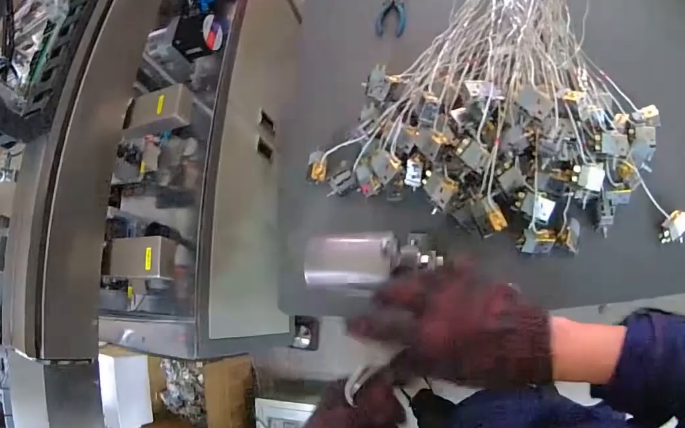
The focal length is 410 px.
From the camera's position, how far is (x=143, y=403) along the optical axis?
2.462 ft

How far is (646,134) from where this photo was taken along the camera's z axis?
51.6cm

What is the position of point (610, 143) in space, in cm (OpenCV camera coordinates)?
(37.7, -9.7, 47.9)

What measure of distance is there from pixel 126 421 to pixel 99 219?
0.442m

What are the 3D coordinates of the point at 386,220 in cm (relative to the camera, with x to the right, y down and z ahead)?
(7.0, 1.1, 65.0)

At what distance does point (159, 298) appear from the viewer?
855mm

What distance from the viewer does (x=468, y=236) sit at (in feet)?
1.967

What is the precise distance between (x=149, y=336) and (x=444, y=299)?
101.1 cm

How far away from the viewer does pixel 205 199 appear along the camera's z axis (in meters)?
0.861

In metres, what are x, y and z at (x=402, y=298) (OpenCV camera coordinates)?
(0.051, 0.073, 0.341)

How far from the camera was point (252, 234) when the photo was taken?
1.078 m

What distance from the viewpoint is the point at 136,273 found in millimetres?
599

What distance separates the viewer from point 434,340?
294mm

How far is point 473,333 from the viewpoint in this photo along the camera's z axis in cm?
27.4
